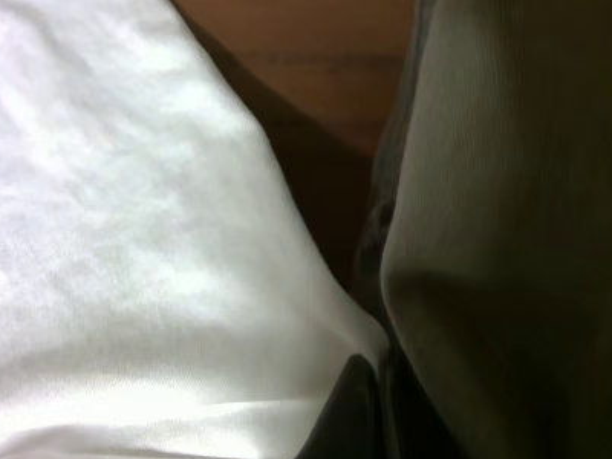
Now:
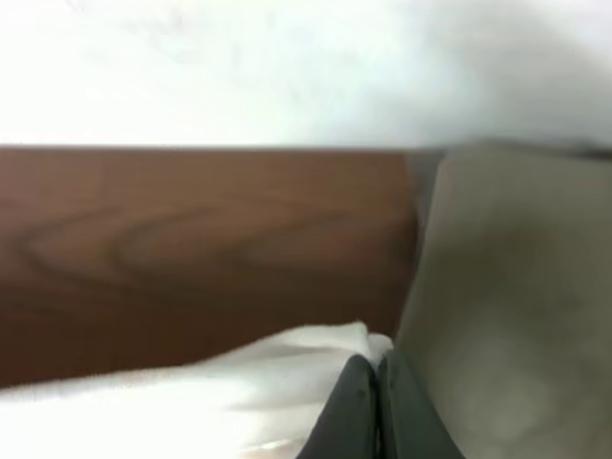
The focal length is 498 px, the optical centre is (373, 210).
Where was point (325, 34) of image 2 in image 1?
out of view
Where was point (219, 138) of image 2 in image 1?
out of view
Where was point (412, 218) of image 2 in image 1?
out of view
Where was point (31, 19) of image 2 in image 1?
out of view
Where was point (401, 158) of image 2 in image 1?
out of view
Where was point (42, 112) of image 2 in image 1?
out of view
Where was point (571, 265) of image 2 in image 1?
out of view
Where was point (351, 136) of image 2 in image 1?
out of view
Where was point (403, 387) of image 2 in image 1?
on the gripper
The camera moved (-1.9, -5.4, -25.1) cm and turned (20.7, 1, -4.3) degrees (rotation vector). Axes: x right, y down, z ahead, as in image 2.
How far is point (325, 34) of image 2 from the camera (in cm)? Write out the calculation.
Same point in image 1: out of view, so can't triangulate
Depth by eye: about 34.0 cm
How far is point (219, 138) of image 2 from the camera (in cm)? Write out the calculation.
Same point in image 1: out of view, so can't triangulate
Depth by eye: about 45.7 cm
